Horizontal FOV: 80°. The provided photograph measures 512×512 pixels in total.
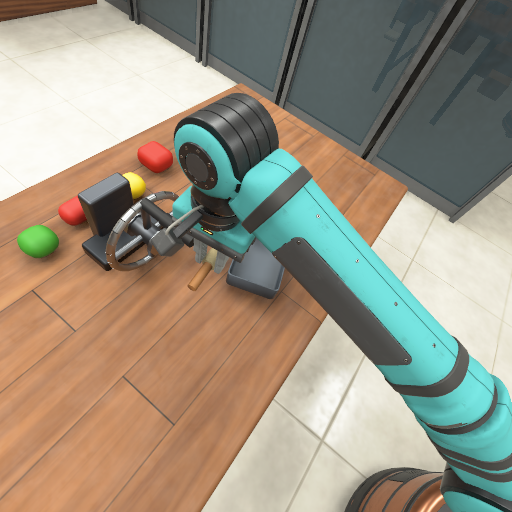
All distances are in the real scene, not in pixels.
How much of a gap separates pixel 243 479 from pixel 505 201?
2.839m

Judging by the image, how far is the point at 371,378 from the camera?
4.799 feet

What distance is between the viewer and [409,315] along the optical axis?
292mm

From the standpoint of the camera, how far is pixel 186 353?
60.2cm

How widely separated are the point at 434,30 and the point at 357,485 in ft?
7.384

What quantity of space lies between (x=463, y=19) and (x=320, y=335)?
1769 mm

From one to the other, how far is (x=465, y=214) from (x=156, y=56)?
112.15 inches

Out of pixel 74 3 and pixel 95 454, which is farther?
pixel 74 3

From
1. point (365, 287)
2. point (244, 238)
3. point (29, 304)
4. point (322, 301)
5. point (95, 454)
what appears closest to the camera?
point (365, 287)

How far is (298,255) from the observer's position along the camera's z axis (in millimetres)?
293

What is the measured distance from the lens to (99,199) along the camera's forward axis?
1.940 ft

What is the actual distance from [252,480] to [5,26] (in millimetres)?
3544

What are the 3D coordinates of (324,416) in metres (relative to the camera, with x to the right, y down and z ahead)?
(0.302, 0.707, 1.327)

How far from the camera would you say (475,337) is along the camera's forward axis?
5.629 ft

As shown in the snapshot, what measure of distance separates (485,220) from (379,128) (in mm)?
1097

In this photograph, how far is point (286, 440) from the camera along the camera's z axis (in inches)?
49.12

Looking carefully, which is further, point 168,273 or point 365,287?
point 168,273

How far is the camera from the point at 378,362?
326 mm

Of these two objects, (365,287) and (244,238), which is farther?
(244,238)

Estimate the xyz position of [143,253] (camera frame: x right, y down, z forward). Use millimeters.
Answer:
(-262, -6, 700)

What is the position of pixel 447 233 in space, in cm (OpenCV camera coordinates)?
(136.3, -16.0, 214.3)

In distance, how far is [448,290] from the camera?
6.108 feet

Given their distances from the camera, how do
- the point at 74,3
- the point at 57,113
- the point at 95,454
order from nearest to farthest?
the point at 95,454
the point at 57,113
the point at 74,3
